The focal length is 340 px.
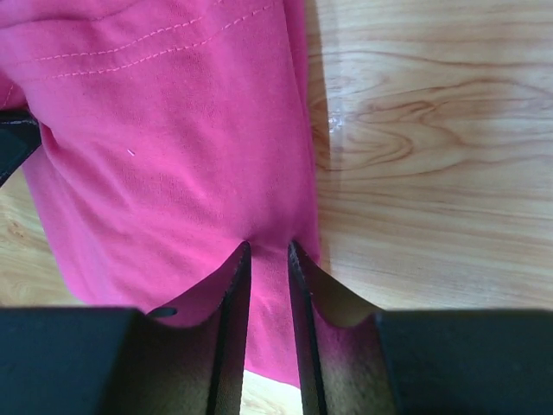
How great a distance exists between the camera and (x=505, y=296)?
0.118 metres

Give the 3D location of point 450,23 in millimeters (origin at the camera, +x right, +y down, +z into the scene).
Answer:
(48, -49, 89)

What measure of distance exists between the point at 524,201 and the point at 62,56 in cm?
18.0

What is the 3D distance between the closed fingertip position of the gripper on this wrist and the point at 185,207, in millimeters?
43

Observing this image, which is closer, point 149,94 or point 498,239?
point 498,239

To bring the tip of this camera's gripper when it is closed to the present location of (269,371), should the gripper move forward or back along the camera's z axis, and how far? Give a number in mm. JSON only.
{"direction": "forward", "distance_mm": 26}

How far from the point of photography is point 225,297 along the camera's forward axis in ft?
0.281

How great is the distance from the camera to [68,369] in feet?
0.101

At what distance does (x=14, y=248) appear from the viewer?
30.9 centimetres

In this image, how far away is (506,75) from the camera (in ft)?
0.291

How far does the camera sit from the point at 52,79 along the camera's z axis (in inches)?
5.75

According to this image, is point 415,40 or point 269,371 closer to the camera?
point 415,40

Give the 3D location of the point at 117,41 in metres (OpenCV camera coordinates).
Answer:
(-0.061, -0.065, 0.130)

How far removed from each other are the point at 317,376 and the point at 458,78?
3.43 inches

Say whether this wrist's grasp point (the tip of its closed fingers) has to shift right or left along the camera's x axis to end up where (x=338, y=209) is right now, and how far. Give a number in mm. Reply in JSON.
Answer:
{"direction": "right", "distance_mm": 27}

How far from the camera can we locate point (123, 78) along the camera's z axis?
0.136 metres

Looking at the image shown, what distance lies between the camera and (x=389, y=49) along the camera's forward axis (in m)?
0.098

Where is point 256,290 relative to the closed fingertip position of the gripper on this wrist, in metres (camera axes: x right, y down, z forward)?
(-0.007, 0.020, 0.011)

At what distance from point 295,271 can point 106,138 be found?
105 mm

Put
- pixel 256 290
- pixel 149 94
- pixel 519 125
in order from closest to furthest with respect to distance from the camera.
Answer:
pixel 519 125, pixel 149 94, pixel 256 290

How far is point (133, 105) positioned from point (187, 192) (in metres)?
0.042

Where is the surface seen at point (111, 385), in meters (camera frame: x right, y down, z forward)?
(-0.015, 0.016, 0.030)

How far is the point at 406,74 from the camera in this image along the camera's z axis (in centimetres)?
9.9

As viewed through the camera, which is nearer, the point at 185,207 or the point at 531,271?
the point at 531,271

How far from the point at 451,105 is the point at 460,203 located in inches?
1.28

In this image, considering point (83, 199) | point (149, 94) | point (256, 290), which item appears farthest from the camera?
point (83, 199)
